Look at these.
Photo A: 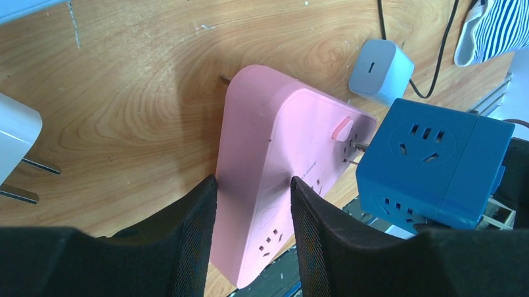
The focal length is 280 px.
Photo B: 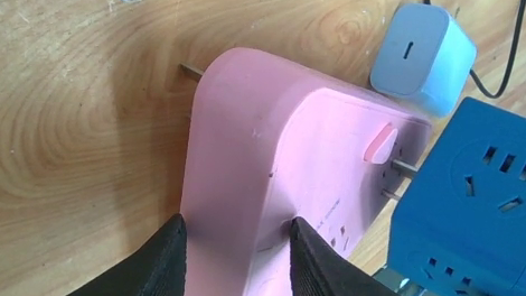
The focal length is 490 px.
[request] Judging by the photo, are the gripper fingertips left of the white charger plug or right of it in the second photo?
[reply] left
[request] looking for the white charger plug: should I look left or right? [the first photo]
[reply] right
